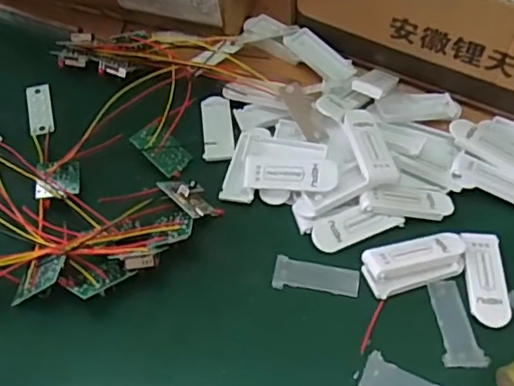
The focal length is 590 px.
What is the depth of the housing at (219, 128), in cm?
39.7
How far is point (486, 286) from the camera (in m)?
0.33
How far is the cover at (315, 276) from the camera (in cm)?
33.4
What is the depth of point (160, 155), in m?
0.38
